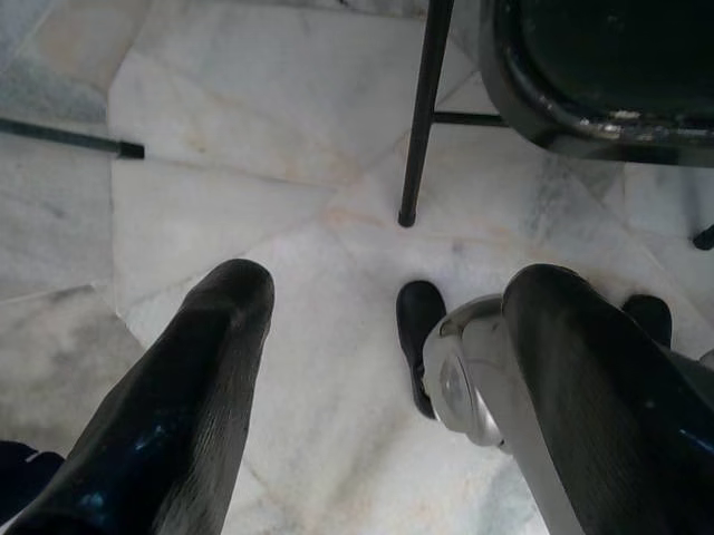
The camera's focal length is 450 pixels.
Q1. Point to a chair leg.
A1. (421,110)

